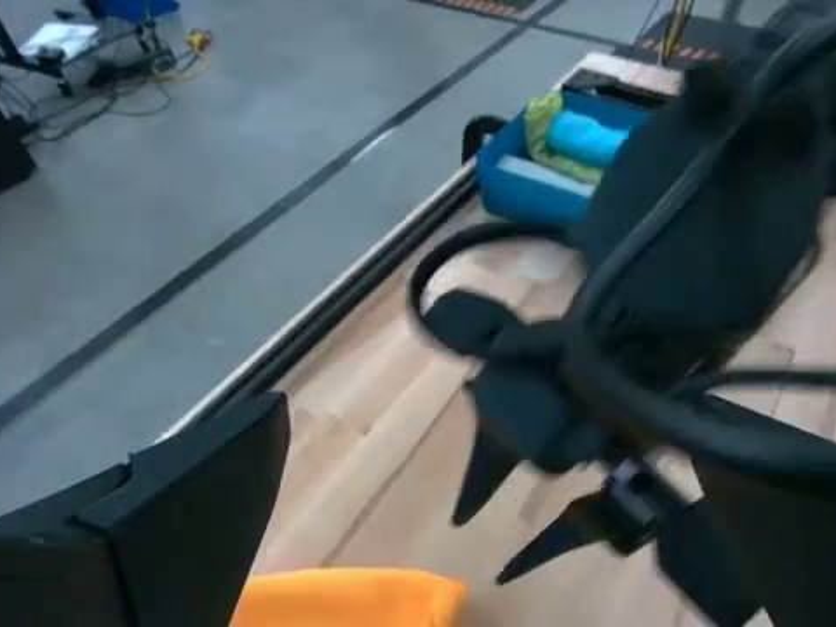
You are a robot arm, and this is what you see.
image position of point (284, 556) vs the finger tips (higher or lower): Lower.
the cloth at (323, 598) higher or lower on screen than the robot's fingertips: Lower.
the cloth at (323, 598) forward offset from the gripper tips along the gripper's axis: 17.2 centimeters.
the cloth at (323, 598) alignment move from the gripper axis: 8.3 centimeters to the left, 22.7 centimeters down.
